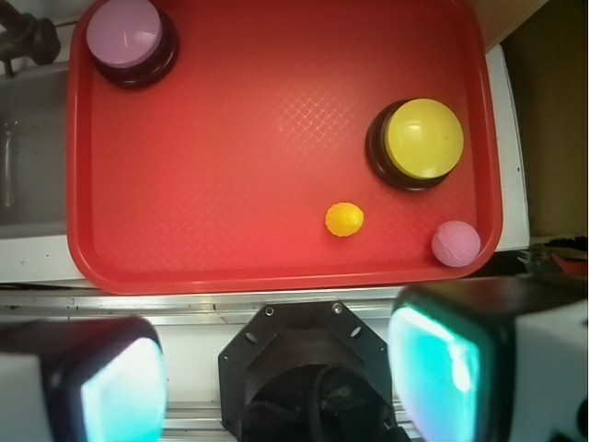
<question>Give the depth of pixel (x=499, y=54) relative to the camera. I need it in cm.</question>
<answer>30.9</answer>
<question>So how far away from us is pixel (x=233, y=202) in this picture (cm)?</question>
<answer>29.8</answer>
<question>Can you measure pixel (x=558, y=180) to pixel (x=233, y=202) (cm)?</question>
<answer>32.5</answer>
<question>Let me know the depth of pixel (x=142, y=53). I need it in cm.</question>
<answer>27.0</answer>
